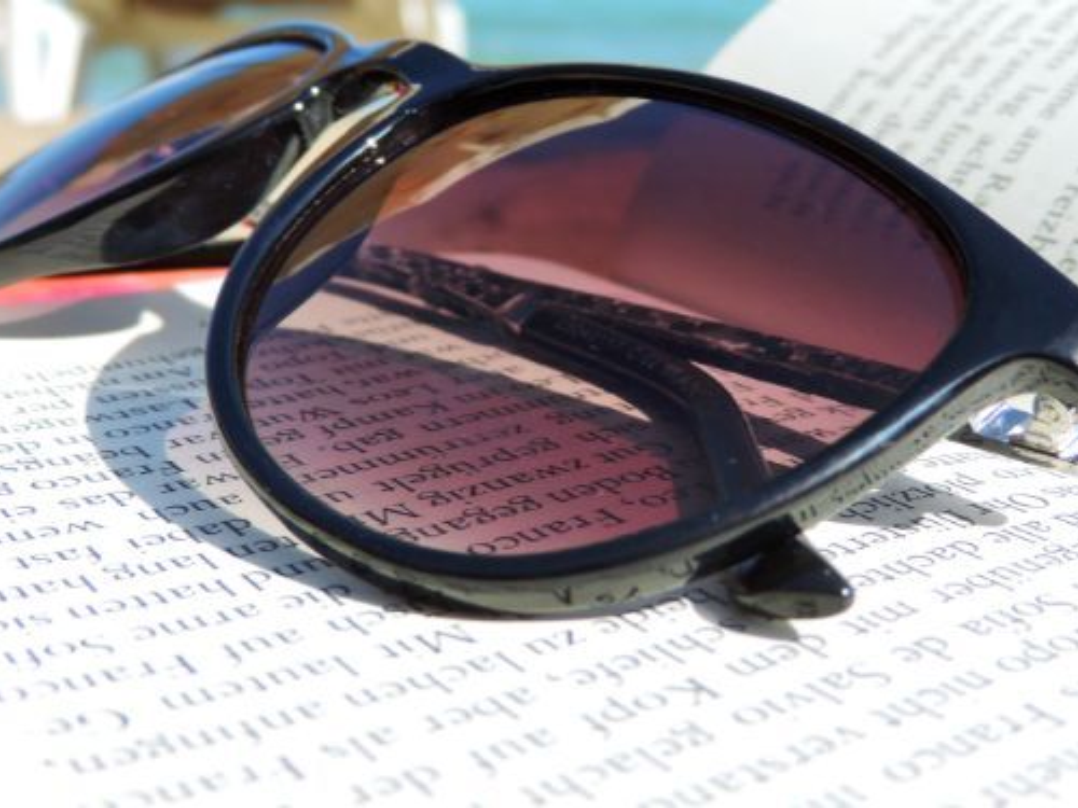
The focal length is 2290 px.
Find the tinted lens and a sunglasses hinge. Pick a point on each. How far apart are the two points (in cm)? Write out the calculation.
Tinted lens: pixel (587, 324), depth ≈ 19.3 cm
Sunglasses hinge: pixel (1040, 434), depth ≈ 17.3 cm
Gap across the image ≈ 3.5 cm
Depth gap = 19.3 - 17.3 = 2.0 cm
Distance = sqrt(gap across the image^2 + depth gap^2) = sqrt(3.5^2 + 2.0^2) = 4.0 cm
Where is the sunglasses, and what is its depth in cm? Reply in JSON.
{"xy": [553, 311], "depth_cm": 19.7}
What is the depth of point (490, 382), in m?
0.186
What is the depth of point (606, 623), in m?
0.156
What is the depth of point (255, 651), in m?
0.151
